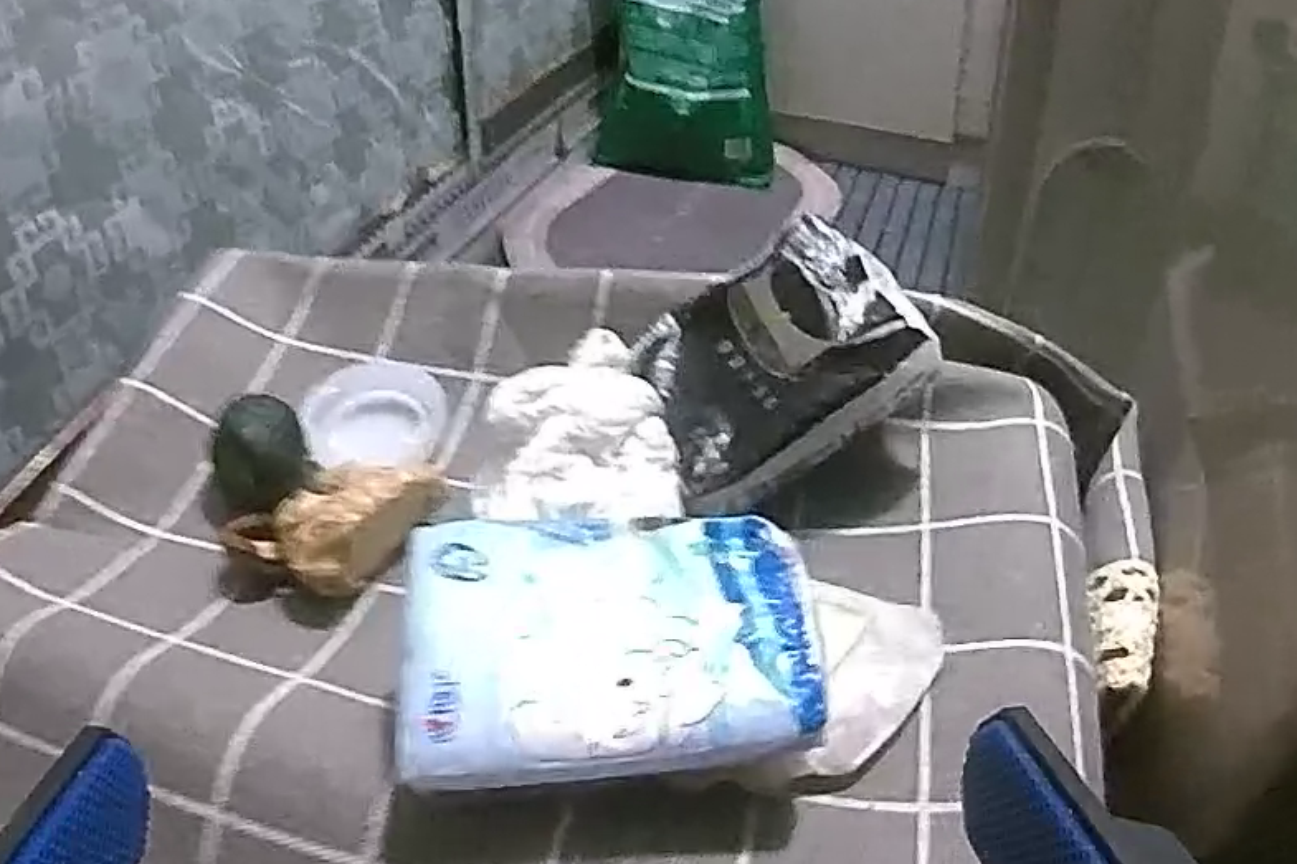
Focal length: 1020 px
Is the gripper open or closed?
The gripper is open, with its two blue fingers set well apart.
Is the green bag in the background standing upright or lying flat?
The green bag is standing upright.
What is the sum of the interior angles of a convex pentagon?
The interior angles of a convex pentagon sum to 540 degrees.
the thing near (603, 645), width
Around 0.074 meters.
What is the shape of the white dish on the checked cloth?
The white dish is round.
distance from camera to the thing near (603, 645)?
Around 0.176 meters.
